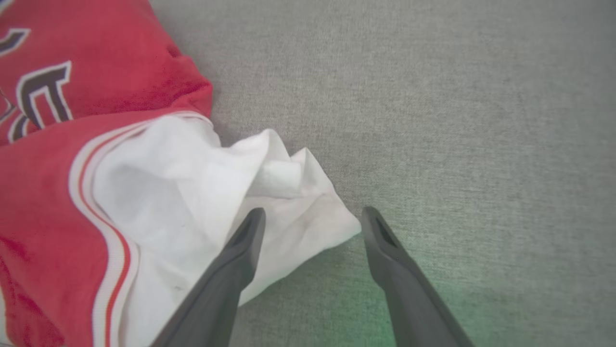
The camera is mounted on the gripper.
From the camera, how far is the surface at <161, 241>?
Roughly 0.103 metres from the viewpoint.
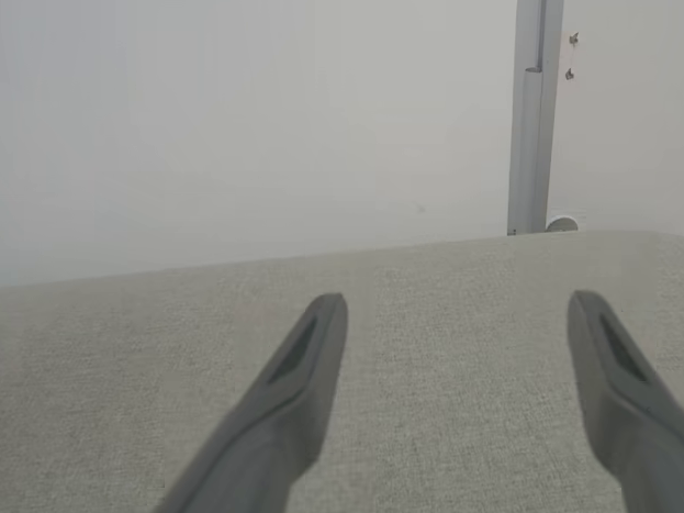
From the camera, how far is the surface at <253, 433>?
Roughly 0.082 metres from the viewpoint.
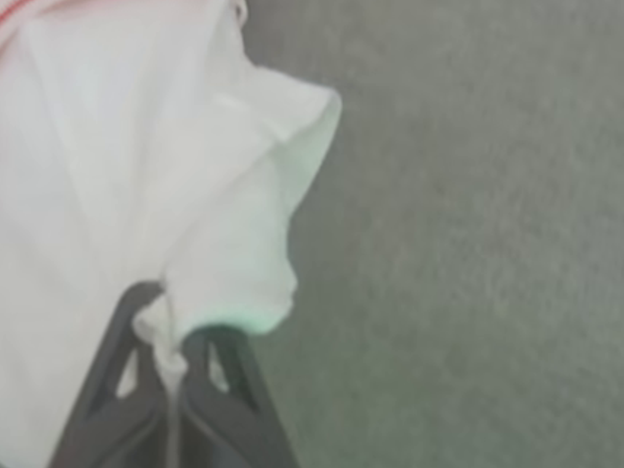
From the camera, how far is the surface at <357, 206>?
Roughly 0.209 metres from the viewpoint.
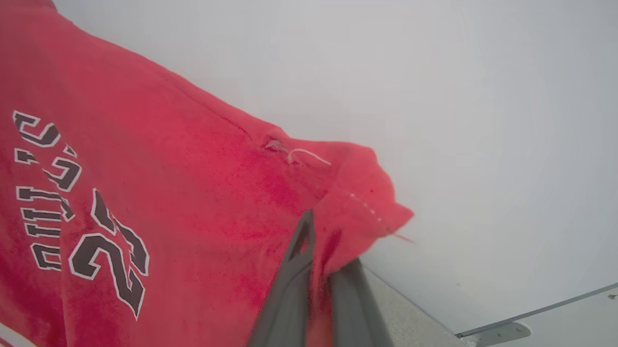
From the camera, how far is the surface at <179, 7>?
Roughly 0.433 metres from the viewpoint.
